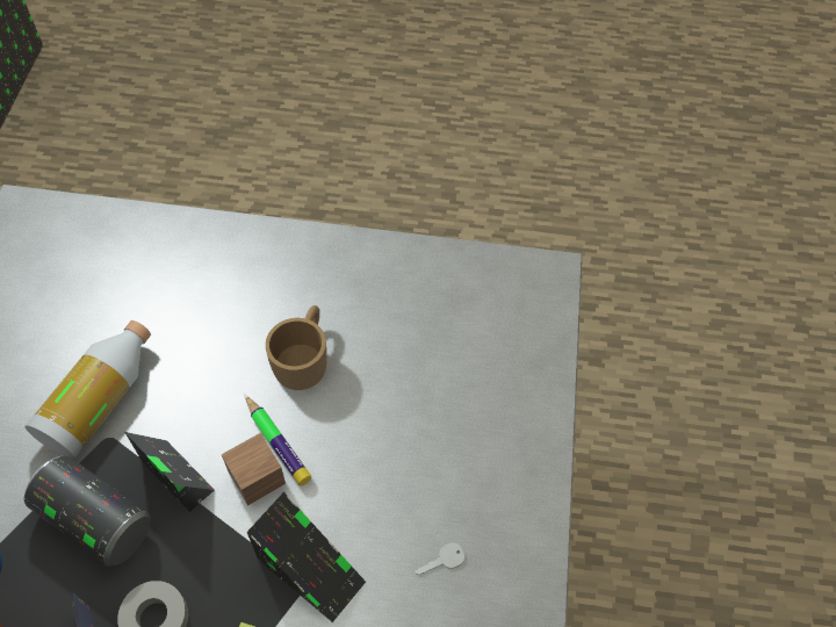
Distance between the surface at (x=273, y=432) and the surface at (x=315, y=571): 175 millimeters
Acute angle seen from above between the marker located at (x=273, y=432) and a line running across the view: 54°
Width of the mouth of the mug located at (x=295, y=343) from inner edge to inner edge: 61 millimeters
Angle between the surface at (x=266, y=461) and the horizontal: 0°
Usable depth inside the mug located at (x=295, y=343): 51 millimeters
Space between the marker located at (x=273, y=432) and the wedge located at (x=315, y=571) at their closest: 39 millimeters
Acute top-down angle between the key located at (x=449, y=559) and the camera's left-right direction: 25°
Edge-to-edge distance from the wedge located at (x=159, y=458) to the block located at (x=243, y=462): 22 millimeters
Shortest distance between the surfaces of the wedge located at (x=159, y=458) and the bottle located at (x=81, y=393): 56 millimeters
